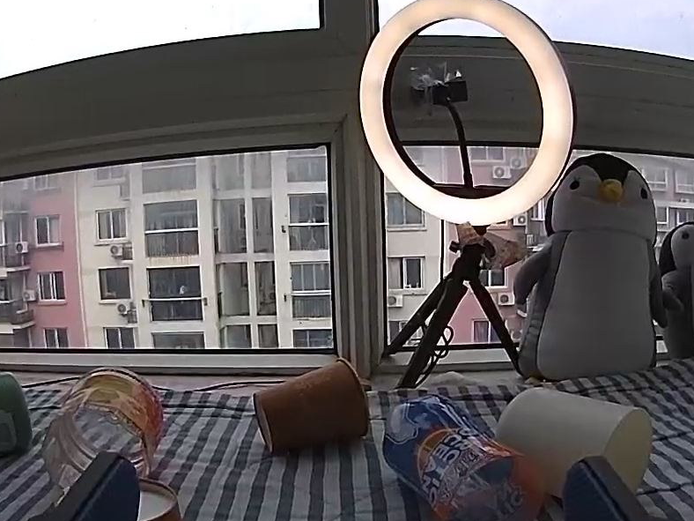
The width of the brown paper cup at (319, 407) is 6 cm.
The actual length of the brown paper cup at (319, 407) is close to 9 cm.
